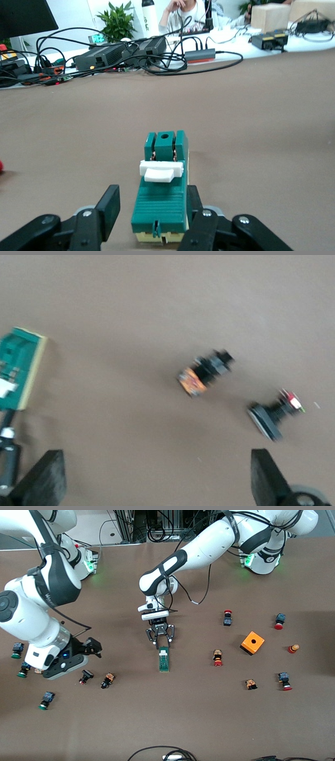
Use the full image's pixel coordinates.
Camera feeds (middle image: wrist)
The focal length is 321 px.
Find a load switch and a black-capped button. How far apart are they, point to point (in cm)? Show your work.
Load switch: pixel (16, 369), depth ≈ 45.4 cm
Black-capped button: pixel (272, 413), depth ≈ 42.8 cm
Difference across the image ≈ 36.2 cm
Depth difference = 45.4 − 42.8 = 2.6 cm
Straight-line distance = √(difference across the image² + depth difference²) = √(36.2² + 2.6²) = 36.3 cm
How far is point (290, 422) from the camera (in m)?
0.45
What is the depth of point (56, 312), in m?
0.48
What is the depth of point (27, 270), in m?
0.49
